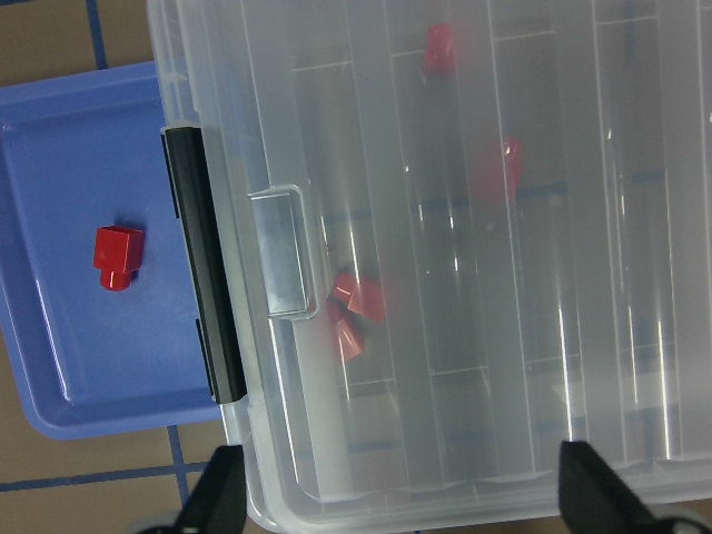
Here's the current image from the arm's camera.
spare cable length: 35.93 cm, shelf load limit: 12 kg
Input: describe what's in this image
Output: A cloudy clear plastic container with a black latch, with several red pieces visible through it, sits beside a blue tray holding one red block, with dark gripper fingers at the bottom edge.
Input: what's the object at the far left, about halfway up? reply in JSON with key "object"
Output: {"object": "blue tray"}
Input: Checking: how far is the red block at pixel (116,256) from pixel (97,43)?
Output: 19 centimeters
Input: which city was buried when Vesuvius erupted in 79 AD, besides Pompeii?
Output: Herculaneum was also buried by the eruption.
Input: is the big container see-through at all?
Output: Yes, you can partly see through its cloudy clear plastic.
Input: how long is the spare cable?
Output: The spare cable is 35.93 cm long.
